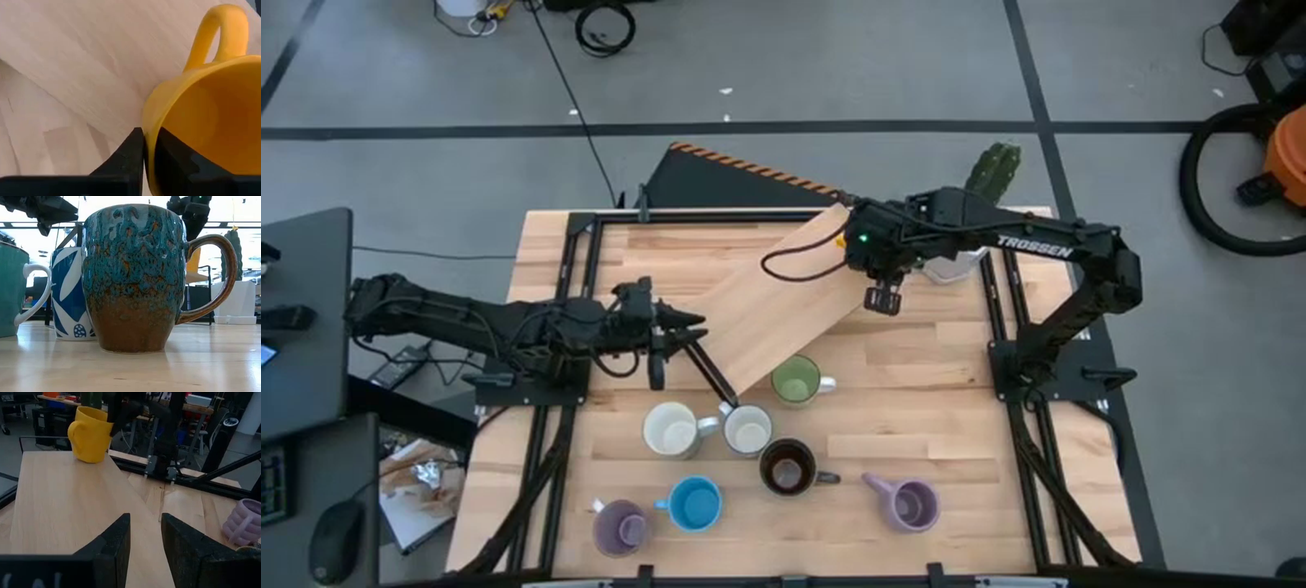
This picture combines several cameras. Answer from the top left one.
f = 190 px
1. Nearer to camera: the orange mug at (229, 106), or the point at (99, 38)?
the orange mug at (229, 106)
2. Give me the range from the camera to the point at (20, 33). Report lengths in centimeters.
16.1 cm
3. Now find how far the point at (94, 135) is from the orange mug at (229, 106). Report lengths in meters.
0.227 m
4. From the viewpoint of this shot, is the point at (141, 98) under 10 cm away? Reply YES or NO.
NO
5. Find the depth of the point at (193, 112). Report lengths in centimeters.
15.6 cm
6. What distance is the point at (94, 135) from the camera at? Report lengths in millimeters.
319 mm
